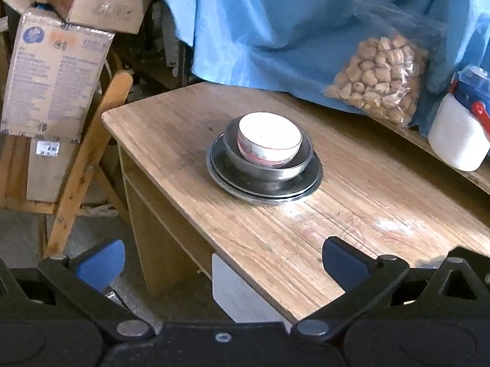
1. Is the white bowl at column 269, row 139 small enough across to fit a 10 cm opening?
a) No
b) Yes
b
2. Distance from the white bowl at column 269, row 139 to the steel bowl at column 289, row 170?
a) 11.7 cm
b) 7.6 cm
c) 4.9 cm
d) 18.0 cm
c
